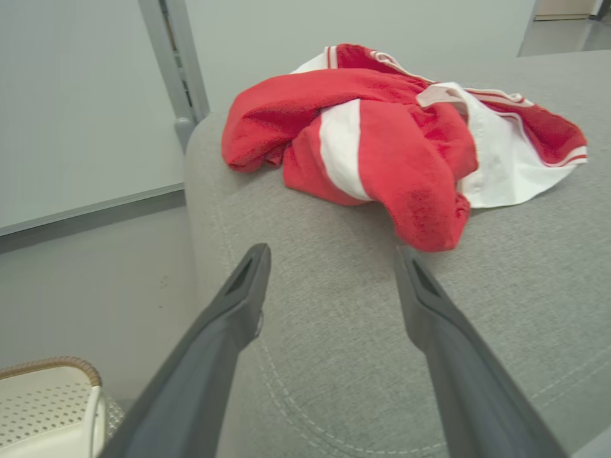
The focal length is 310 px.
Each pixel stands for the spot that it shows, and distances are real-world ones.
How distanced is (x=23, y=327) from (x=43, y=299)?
6.2 cm

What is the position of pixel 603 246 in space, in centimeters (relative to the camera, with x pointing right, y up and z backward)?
(22.2, -1.3, -21.7)

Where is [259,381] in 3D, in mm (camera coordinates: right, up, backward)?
(-30, -99, -202)

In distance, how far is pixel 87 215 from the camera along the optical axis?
0.839m

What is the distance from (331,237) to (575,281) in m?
0.169

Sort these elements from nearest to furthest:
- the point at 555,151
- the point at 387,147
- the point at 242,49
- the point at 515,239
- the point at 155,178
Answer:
the point at 387,147 < the point at 515,239 < the point at 555,151 < the point at 242,49 < the point at 155,178

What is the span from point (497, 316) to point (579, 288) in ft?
0.224

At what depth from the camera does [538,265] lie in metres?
0.208

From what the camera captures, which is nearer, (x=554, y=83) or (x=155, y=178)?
(x=554, y=83)

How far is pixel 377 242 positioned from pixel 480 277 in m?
0.072

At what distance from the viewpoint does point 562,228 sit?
0.229 m

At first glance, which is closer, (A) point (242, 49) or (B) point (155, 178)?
(A) point (242, 49)

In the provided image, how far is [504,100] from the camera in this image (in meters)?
0.261

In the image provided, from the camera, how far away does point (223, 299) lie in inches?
3.43

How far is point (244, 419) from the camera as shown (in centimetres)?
20.9

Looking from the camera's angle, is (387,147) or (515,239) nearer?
(387,147)

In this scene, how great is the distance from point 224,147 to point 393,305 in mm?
218

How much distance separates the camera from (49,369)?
38.8cm

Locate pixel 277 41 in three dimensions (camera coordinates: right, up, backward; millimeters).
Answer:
(-62, 410, -677)

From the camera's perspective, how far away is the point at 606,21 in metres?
2.389

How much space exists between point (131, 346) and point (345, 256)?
0.512 metres

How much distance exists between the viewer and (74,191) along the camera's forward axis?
71.6 centimetres

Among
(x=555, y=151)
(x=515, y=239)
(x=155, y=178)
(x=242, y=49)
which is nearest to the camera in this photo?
(x=515, y=239)
